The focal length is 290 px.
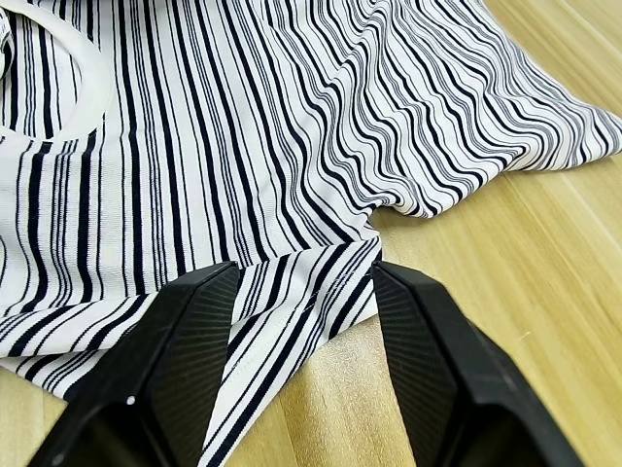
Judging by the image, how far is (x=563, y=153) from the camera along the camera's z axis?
0.651 ft

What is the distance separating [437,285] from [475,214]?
0.130 m

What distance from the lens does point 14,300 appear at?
111mm

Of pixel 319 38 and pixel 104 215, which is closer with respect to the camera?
pixel 104 215

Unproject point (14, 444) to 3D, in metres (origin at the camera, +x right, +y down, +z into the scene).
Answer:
(-0.101, 0.066, 0.097)

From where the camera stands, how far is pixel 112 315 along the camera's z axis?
0.112 meters

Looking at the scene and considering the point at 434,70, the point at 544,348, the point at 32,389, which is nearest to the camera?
the point at 32,389

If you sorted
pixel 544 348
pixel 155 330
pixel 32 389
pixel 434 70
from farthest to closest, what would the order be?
pixel 434 70 → pixel 544 348 → pixel 32 389 → pixel 155 330

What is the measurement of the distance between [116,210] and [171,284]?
8.1 centimetres

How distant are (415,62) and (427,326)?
22.3cm

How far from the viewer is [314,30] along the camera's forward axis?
0.221 m

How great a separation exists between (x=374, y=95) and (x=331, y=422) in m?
0.194

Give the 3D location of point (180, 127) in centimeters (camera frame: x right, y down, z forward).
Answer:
(-7.3, -6.8, 16.4)

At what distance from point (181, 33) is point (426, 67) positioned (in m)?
0.173

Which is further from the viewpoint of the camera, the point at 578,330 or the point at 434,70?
the point at 434,70

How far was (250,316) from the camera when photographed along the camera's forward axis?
0.126 m

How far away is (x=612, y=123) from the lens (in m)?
0.208

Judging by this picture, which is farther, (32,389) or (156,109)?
(156,109)

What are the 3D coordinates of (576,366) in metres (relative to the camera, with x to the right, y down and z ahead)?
(0.134, 0.059, 0.147)

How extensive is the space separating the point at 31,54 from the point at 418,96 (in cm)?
24.2

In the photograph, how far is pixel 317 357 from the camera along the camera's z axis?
0.417 ft

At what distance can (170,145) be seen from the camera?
0.157m

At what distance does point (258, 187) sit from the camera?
154 mm
